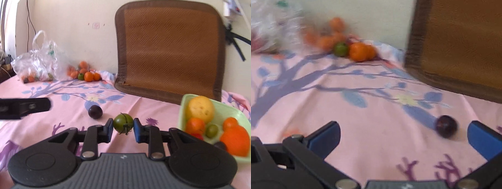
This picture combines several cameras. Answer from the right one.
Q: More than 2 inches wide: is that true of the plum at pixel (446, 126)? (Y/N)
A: N
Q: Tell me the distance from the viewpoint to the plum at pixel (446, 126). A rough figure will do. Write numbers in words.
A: Nine inches
